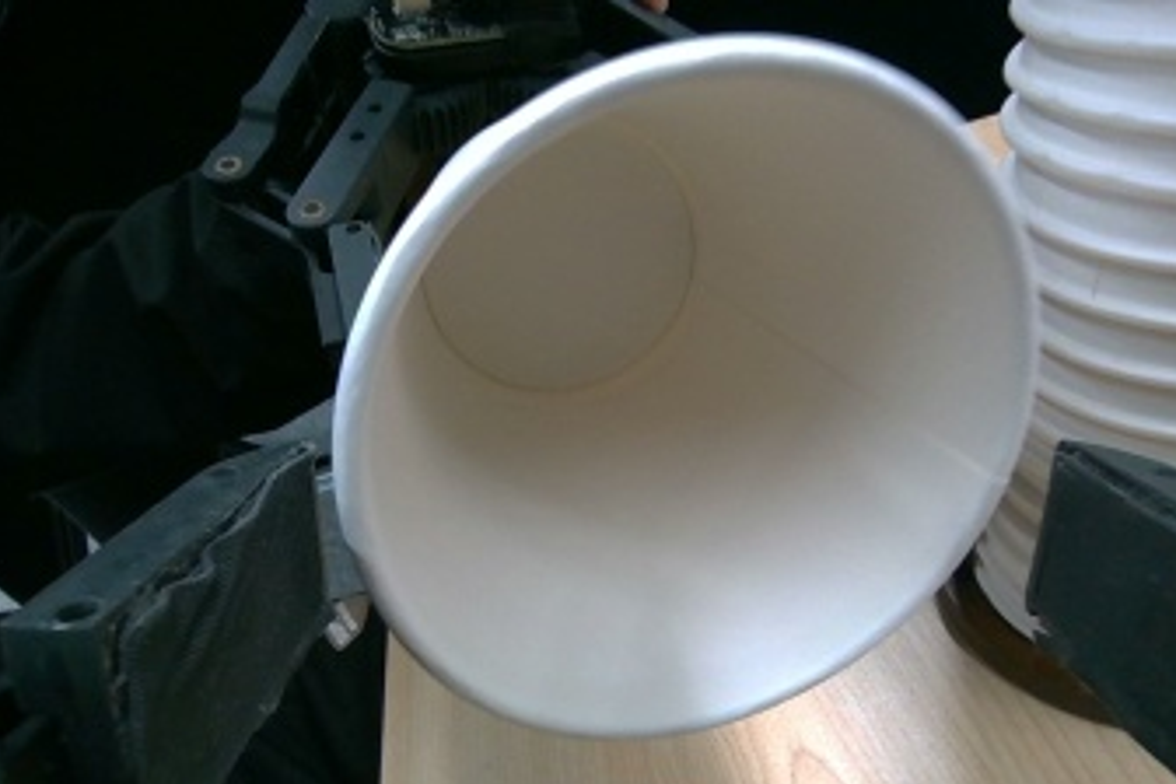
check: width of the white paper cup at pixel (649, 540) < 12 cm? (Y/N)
Y

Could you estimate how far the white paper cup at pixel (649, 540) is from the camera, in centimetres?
About 12.9 cm

